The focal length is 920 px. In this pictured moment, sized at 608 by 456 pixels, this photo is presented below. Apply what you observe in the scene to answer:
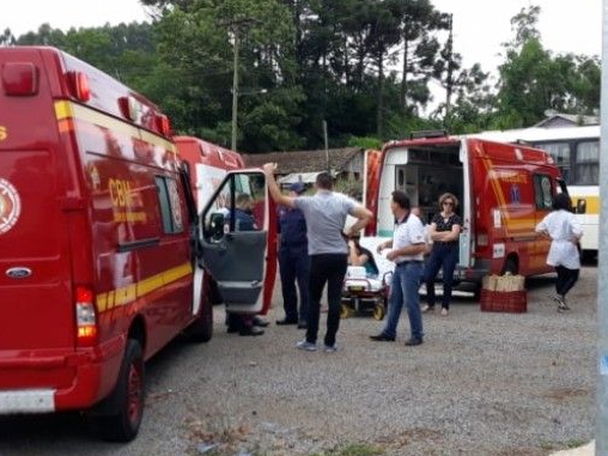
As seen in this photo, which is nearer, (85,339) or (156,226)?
(85,339)

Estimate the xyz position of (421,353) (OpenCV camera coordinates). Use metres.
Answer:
(1.21, 1.29, 9.43)

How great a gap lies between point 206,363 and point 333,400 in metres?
2.10

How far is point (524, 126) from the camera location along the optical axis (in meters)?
53.7

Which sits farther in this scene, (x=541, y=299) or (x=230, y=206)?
(x=541, y=299)

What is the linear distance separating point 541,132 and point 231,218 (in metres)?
13.3

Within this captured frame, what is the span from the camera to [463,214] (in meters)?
13.4

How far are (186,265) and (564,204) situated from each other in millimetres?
6331

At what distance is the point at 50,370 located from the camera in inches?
215

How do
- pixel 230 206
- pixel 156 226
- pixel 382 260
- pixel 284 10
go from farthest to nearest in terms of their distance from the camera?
pixel 284 10 → pixel 382 260 → pixel 230 206 → pixel 156 226

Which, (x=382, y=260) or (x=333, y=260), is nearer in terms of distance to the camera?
(x=333, y=260)

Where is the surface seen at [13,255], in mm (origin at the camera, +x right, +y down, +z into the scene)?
(-1739, 165, 5486)

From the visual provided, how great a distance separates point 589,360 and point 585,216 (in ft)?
39.0

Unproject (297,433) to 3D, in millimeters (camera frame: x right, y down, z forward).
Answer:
(-46, 1424, 6342)

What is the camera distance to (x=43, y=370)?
5.47m

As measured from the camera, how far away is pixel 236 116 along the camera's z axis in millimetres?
49747

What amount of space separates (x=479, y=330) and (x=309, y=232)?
309cm

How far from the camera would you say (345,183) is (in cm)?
4328

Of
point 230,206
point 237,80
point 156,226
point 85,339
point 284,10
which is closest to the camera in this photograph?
point 85,339

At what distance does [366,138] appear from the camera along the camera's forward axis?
210ft

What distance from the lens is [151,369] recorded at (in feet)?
28.9

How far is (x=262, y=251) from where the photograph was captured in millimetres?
10075

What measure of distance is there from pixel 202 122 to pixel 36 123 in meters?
49.9
